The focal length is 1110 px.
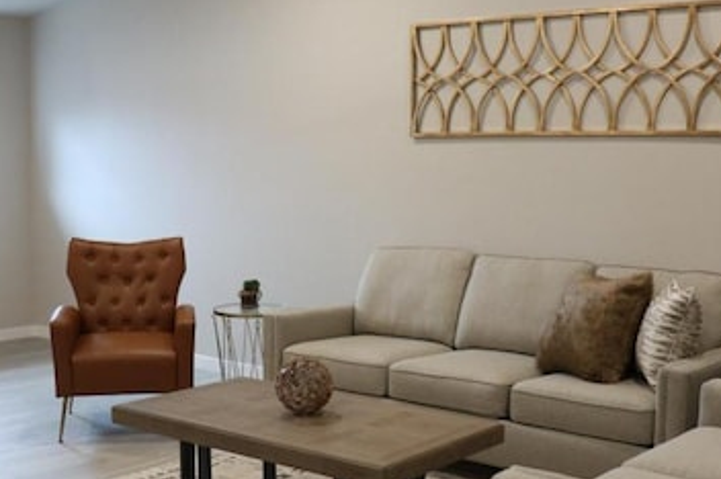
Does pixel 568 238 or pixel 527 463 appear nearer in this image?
pixel 527 463

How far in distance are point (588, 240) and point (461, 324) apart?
0.72 metres

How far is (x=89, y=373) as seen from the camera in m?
5.30

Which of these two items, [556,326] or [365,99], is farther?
[365,99]

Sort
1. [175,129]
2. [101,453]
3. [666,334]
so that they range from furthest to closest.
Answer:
[175,129]
[101,453]
[666,334]

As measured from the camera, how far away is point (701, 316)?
14.4 ft

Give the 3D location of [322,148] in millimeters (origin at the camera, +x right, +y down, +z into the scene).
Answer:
(-209, -504, 6164)

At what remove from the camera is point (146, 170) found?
23.8ft

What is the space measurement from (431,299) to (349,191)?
3.17 feet

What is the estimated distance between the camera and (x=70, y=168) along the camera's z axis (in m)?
7.92

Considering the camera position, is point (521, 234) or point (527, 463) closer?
point (527, 463)

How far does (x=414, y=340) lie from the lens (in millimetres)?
5375

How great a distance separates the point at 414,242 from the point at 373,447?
241 centimetres

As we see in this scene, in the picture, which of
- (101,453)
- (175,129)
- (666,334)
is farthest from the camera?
(175,129)

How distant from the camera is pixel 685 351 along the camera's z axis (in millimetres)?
4258

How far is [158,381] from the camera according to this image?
17.5ft

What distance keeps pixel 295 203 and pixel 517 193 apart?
1.51 metres

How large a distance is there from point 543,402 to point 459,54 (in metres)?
1.98

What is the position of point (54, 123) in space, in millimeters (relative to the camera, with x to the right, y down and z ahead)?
(-2200, -830, 8054)

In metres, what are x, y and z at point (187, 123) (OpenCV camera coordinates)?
(-1.08, -0.72, 6.95)

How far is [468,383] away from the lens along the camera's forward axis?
4.54 m

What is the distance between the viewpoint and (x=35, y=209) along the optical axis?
8.30 metres

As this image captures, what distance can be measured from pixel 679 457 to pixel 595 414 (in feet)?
2.90
